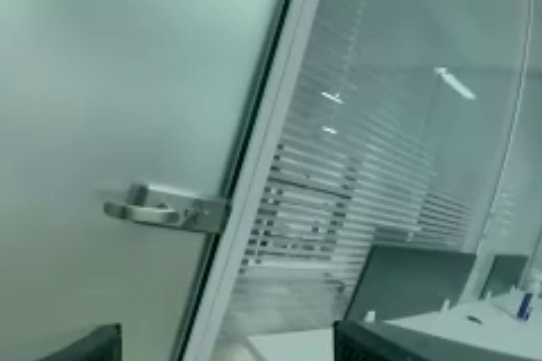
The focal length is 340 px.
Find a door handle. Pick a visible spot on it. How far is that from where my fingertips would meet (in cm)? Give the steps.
Where the fingertips would meet: at (256, 320), depth: about 11.0 cm
Door handle: at (168, 208), depth: about 56.4 cm
Ahead = object depth - fingertip depth = 56.4 - 11.0 = 45.4 cm
Right of the fingertips: about -11.7 cm
Down from the fingertips: about 2.3 cm
Distance = sqrt(ahead^2 + right^2 + down^2) = sqrt(45.4^2 + (-11.7)^2 + 2.3^2) = 46.9 cm
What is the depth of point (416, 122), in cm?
85.5
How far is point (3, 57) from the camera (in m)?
0.412
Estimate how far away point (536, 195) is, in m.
1.524
